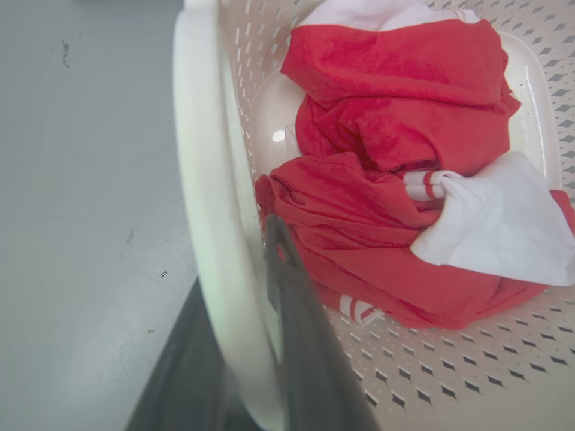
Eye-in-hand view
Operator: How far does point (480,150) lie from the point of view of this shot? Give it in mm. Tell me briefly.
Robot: Along the camera's viewing axis, point (480,150) is 201 millimetres out.
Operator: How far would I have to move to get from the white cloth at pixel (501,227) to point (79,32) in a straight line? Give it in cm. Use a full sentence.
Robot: The segment joining the white cloth at pixel (501,227) and point (79,32) has a length of 57.0 centimetres.
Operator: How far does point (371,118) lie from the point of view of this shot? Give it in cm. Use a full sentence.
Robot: From the viewpoint of this photo, point (371,118) is 19.2 centimetres away.
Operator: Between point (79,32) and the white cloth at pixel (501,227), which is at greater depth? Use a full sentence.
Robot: Ranking point (79,32) and the white cloth at pixel (501,227) by depth, the farther comes out as point (79,32).
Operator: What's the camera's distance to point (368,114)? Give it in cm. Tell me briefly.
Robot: The distance between the lens and point (368,114) is 19.4 centimetres.
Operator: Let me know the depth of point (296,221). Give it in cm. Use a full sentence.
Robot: In this image, the depth of point (296,221) is roughly 20.3 centimetres.
